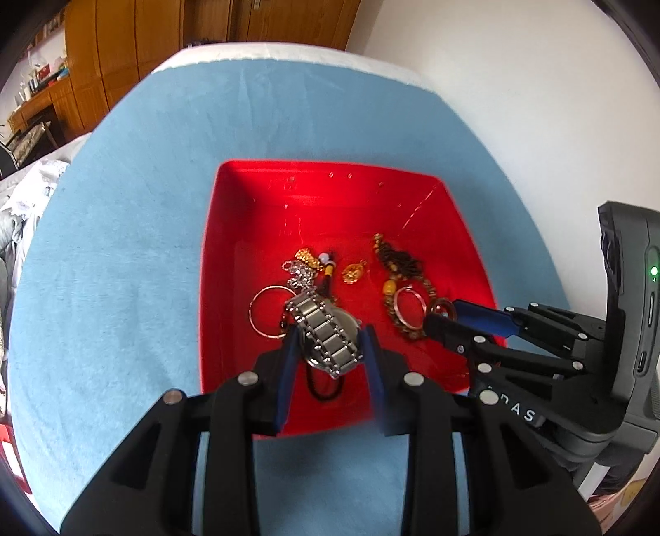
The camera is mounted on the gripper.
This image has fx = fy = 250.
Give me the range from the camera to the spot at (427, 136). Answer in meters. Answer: Approximately 0.461m.
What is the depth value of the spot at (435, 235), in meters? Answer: The spot at (435, 235) sits about 0.291m away.
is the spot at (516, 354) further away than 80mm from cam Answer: yep
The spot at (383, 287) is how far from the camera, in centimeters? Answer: I'd estimate 25.9cm.
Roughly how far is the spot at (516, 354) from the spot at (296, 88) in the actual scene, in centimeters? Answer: 58.3cm
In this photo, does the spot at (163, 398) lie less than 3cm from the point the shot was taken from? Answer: nope
